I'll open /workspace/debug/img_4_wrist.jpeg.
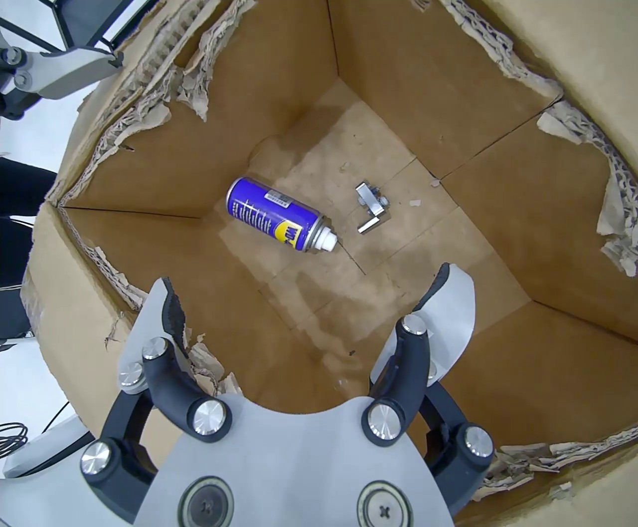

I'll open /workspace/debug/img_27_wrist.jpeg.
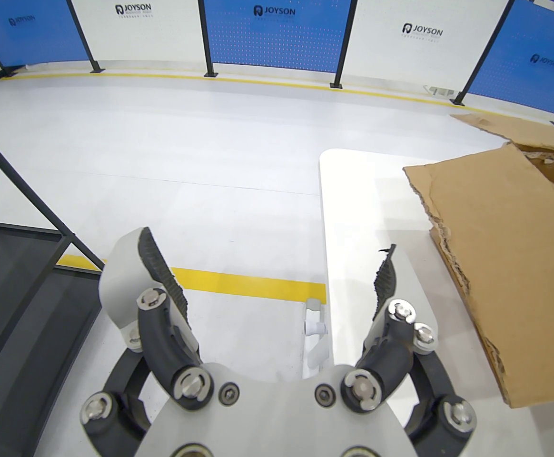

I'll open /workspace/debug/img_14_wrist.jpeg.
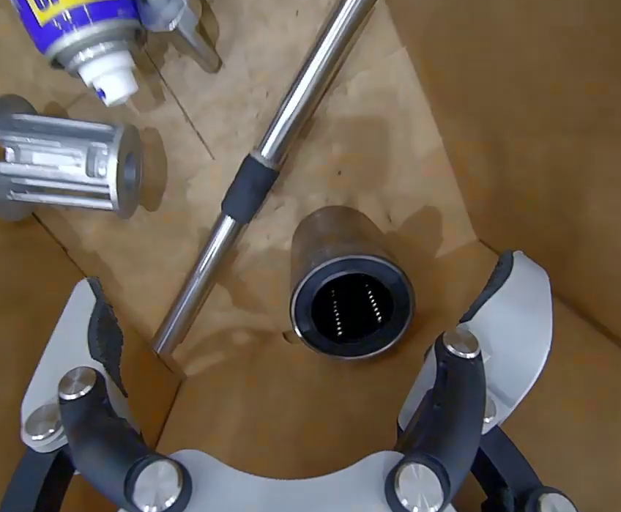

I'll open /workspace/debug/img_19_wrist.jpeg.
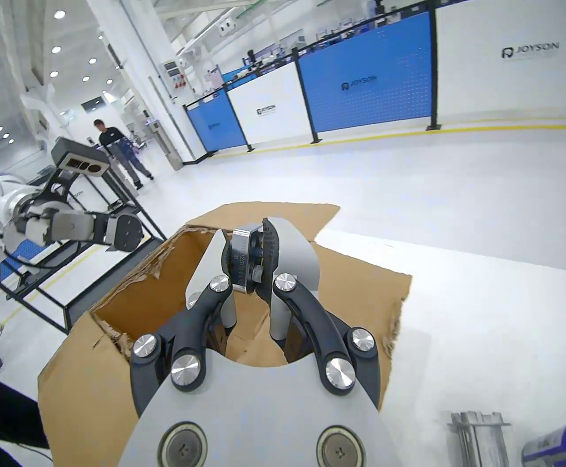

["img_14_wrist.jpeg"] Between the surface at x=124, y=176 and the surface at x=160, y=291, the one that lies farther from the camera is the surface at x=160, y=291.
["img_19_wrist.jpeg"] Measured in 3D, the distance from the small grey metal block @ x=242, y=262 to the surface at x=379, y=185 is 1.924 m.
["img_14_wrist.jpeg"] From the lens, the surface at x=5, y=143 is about 0.156 m away.
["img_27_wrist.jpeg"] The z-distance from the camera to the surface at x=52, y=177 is 1.351 m.
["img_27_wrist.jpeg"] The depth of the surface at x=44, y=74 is 2.359 m.
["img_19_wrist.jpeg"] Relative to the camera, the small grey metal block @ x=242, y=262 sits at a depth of 0.113 m.
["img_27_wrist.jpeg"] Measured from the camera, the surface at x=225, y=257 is 1.089 m away.
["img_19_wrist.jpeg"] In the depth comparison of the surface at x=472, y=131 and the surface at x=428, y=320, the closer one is the surface at x=428, y=320.
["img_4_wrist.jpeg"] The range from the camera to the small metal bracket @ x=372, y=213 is 0.236 m.
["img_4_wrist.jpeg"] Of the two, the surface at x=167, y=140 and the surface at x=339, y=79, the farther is the surface at x=339, y=79.
